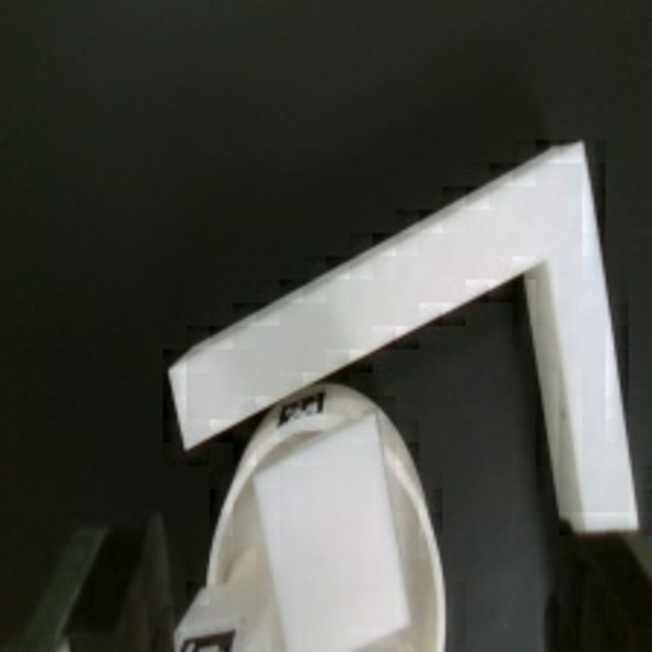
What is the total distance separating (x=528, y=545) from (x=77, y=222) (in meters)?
0.228

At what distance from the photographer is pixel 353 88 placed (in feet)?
0.670

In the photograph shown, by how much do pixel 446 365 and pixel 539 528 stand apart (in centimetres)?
6.2

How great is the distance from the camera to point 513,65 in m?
0.199

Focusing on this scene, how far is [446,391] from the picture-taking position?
21.3 centimetres

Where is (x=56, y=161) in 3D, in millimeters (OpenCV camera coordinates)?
(-127, -42, 214)

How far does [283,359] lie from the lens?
0.184 m

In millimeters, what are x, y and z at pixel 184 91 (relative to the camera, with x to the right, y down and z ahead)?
(-66, -58, 208)

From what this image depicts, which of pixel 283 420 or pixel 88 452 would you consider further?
pixel 88 452

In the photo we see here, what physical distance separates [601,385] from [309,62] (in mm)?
141

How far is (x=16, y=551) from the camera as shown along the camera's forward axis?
231mm

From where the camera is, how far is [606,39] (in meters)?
0.196

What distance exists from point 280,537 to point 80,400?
13.8cm

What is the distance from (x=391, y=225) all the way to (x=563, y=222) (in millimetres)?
69

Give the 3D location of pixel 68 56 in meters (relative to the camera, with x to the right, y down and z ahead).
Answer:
(-0.119, -0.068, 0.210)

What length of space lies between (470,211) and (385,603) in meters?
0.089

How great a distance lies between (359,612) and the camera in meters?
0.136

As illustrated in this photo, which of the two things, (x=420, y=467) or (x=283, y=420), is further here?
(x=420, y=467)

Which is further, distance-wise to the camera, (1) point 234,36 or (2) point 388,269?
(1) point 234,36

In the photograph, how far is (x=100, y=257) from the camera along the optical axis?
0.217 m

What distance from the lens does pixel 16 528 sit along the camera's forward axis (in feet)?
0.756
